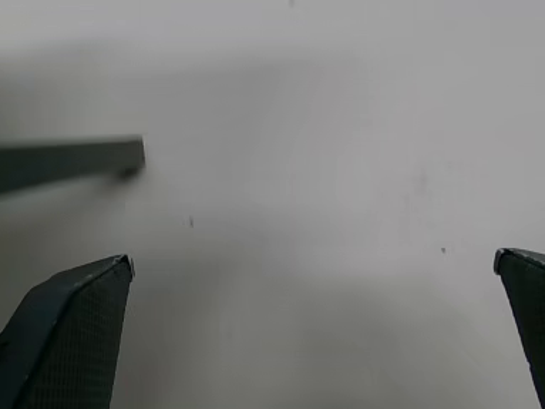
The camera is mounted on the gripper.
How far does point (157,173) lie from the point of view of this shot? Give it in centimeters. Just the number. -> 15.5
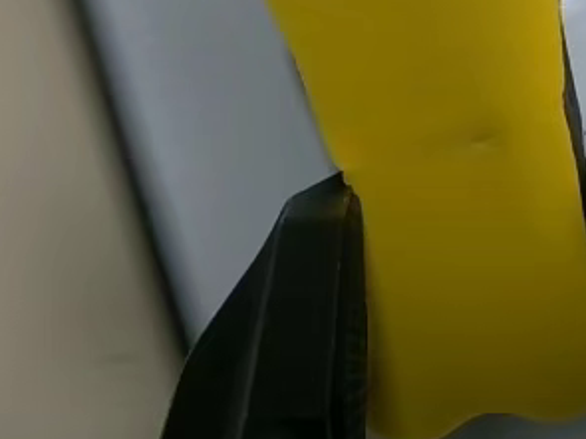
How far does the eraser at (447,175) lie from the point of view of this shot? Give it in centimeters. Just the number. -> 8.4
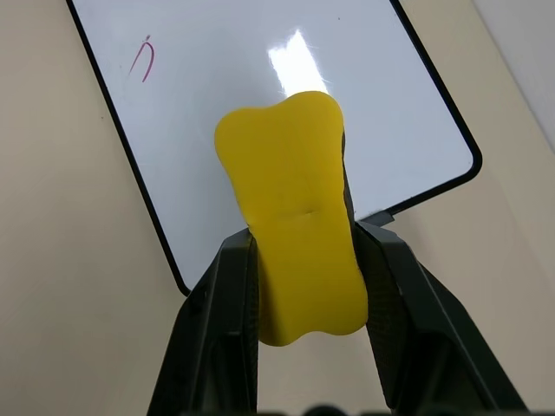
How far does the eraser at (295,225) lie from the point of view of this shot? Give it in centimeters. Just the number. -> 8.6
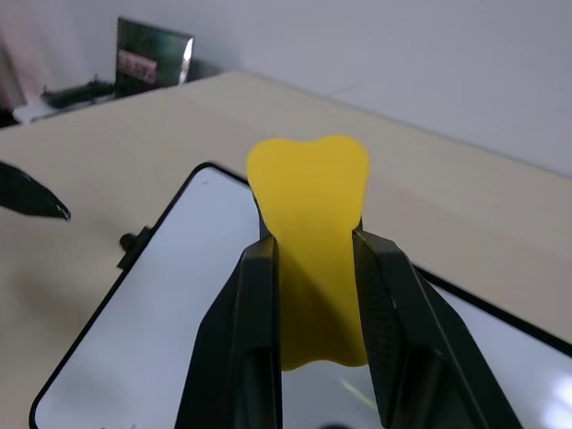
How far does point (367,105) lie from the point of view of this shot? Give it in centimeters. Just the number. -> 59.9
